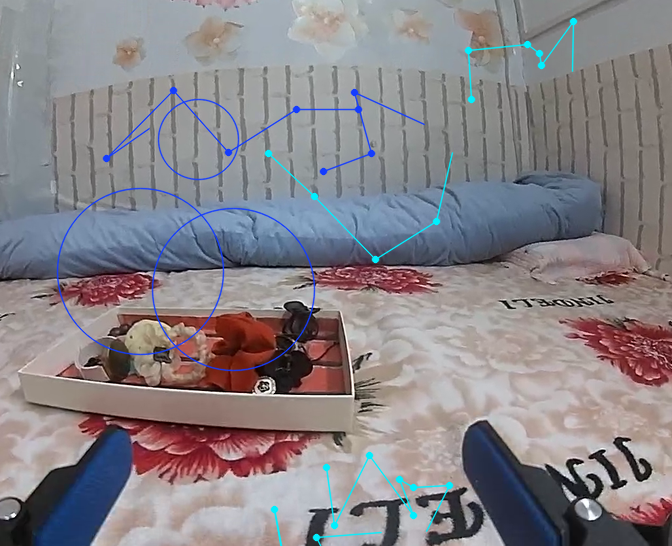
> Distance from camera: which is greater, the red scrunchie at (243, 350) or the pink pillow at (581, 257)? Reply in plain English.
In terms of distance to the camera, between the red scrunchie at (243, 350) and the pink pillow at (581, 257) the larger belongs to the pink pillow.
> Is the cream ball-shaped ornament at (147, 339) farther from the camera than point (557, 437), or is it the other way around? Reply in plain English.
In terms of distance to the camera, between the cream ball-shaped ornament at (147, 339) and point (557, 437) the larger belongs to the cream ball-shaped ornament at (147, 339).
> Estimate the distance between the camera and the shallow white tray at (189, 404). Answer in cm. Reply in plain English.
From where the picture was taken, the shallow white tray at (189, 404) is about 30.4 cm away.
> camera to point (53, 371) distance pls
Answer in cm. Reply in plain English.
From the lens, point (53, 371) is about 36.0 cm away.
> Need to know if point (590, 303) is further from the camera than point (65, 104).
no
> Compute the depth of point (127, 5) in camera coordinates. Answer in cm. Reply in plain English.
Measured from the camera, point (127, 5) is 112.2 cm away.
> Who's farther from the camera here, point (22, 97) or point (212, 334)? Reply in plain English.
Seen from the camera, of point (22, 97) and point (212, 334) the further one is point (22, 97).
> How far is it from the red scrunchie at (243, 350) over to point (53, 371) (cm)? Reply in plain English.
In the real scene, the red scrunchie at (243, 350) and point (53, 371) are separated by 23.5 cm, point to point.
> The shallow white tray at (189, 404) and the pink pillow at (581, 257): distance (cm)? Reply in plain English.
Going straight from the shallow white tray at (189, 404) to the pink pillow at (581, 257) covers 97.4 cm.
